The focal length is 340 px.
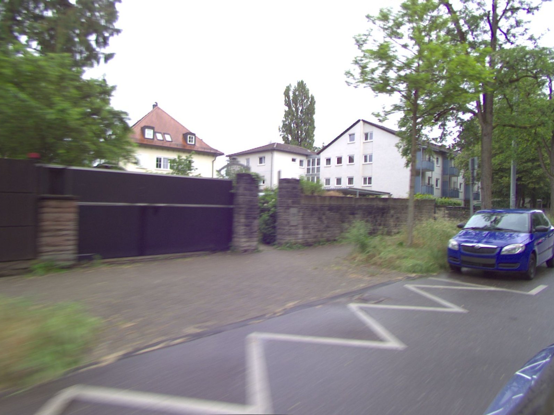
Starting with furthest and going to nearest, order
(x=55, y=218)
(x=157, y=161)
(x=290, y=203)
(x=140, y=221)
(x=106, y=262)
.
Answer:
(x=157, y=161) > (x=290, y=203) > (x=140, y=221) > (x=106, y=262) > (x=55, y=218)

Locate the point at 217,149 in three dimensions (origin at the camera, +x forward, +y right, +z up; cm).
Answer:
(4367, -766, 714)

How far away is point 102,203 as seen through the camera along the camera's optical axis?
755 centimetres

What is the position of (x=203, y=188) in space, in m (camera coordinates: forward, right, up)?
(9.35, -2.03, 0.51)

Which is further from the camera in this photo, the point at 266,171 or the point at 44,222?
the point at 266,171

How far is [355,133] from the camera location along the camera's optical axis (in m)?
46.1

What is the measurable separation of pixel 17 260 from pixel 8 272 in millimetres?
251

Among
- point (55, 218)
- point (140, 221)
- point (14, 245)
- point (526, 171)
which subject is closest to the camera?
point (14, 245)

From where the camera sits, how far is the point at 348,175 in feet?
153

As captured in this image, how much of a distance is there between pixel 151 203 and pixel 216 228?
6.80 ft

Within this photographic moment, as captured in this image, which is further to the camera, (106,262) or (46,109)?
(106,262)

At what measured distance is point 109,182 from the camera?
7.64 m

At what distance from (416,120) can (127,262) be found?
17223 mm

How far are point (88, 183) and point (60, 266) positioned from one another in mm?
1810

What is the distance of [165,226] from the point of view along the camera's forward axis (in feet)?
28.3

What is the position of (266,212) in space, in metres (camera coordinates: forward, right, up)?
(13.12, -0.41, -0.17)

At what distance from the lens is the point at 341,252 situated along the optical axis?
1030 cm

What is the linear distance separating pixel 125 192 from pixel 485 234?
829 centimetres

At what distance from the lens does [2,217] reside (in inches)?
232

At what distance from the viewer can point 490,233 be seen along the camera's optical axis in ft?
26.6

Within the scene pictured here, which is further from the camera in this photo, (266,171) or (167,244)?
(266,171)

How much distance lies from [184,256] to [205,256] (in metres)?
0.53

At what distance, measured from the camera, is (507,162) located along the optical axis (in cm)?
3253
